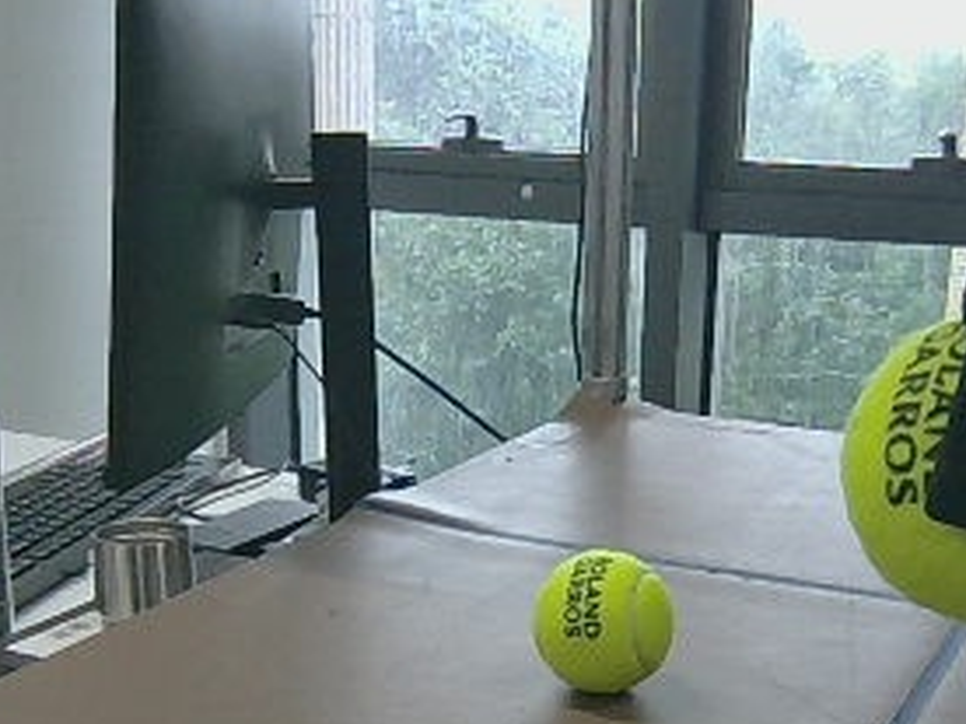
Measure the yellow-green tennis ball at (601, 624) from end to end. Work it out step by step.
True size ≈ 7.0 cm
Edge pixels: (571, 685), (635, 556)
Size in pixels = √((635 − 571)² + (685 − 556)²) = 144 px
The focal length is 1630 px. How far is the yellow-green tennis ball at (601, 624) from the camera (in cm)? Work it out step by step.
Depth = focal length × true size ÷ size in pixels = 1630 × 7.0 ÷ 144 = 79.2 cm
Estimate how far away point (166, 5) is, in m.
1.020
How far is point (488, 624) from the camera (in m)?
0.889
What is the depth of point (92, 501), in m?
1.459
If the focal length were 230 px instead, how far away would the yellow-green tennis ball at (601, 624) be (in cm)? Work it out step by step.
Depth = focal length × true size ÷ size in pixels = 230 × 7.0 ÷ 144 = 11.2 cm
